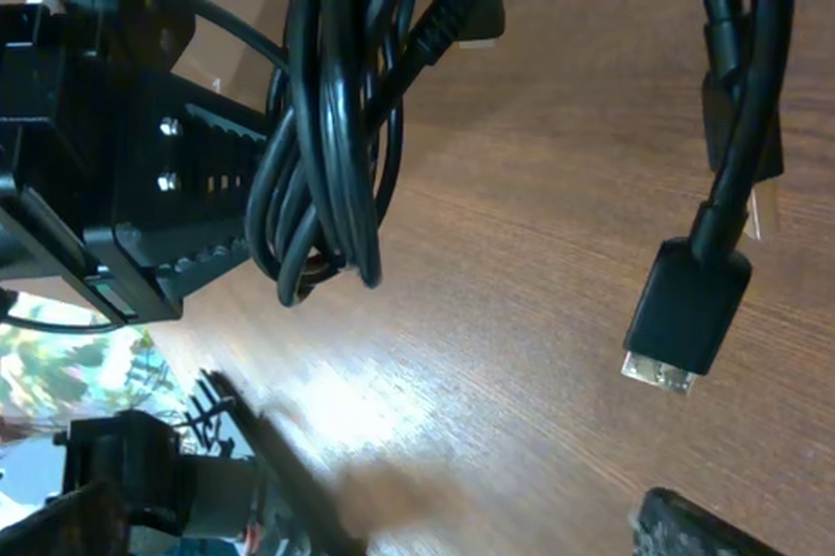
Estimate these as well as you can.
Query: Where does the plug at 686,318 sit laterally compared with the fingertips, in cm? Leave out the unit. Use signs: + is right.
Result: +5.2
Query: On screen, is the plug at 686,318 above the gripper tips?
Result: yes
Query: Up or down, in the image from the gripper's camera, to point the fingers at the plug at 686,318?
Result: up
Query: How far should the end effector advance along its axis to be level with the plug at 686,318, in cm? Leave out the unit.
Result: 1.4
